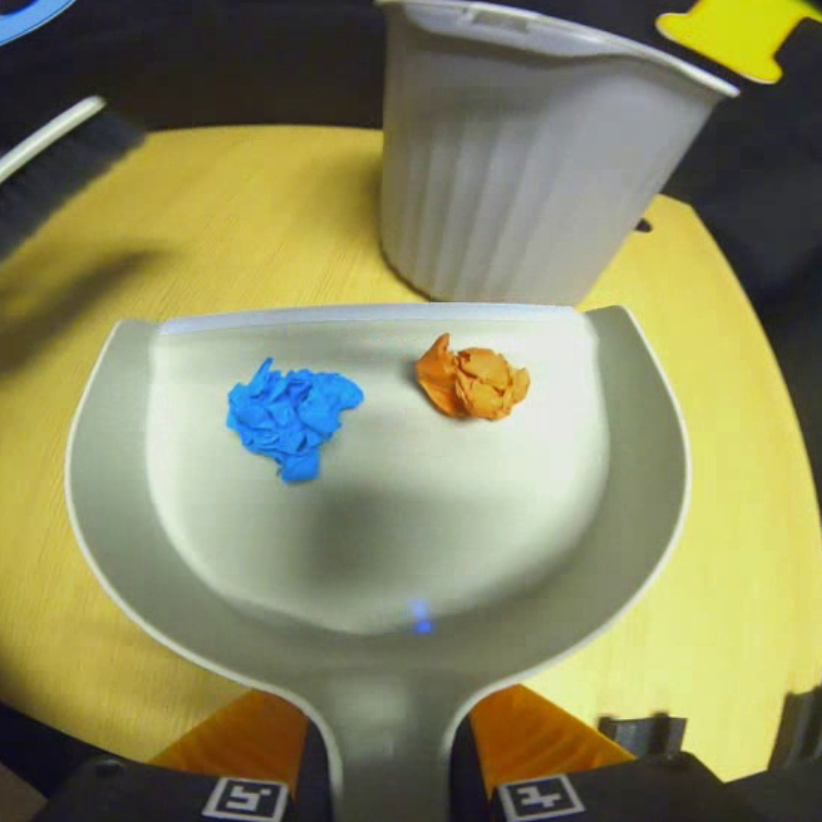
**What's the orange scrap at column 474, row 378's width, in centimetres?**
4.1

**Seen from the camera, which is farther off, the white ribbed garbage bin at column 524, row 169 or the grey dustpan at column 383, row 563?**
white ribbed garbage bin

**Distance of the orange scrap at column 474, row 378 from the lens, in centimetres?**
17.1

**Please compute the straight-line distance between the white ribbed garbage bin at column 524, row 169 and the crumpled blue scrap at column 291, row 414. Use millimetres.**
178

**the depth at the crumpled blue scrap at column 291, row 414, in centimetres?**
17.7

